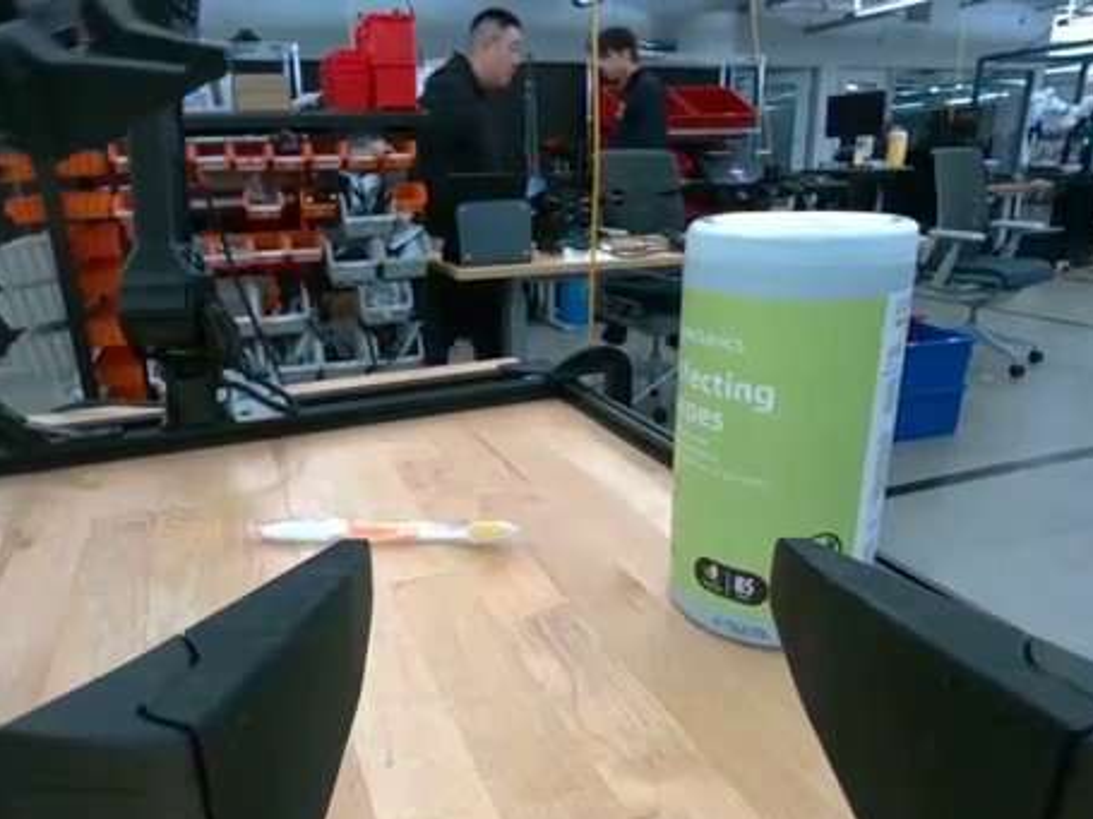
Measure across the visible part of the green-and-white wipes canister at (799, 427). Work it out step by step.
Actual size ≈ 10.0 cm
Opposite edges: (679, 415), (890, 436)
Size in pixels = √((890 − 679)² + (436 − 415)²) = 212 px
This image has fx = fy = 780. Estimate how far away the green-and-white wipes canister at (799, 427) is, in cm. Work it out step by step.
Distance = focal length × actual size / size in pixels = 780 × 10.0 / 212 = 36.8 cm
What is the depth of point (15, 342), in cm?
264.3
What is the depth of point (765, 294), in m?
0.345
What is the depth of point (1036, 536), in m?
2.213
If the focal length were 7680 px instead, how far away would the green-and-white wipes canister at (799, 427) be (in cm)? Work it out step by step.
Distance = focal length × actual size / size in pixels = 7680 × 10.0 / 212 = 362.3 cm
